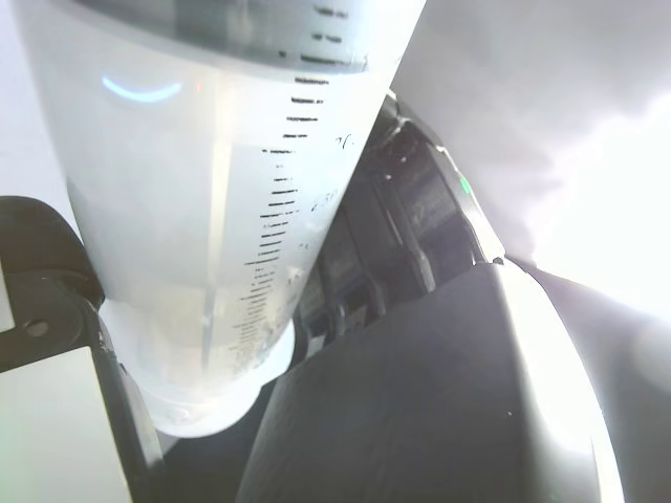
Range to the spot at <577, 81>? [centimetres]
31.5 cm.

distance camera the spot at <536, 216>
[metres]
0.436 m.

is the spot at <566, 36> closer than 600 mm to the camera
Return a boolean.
True

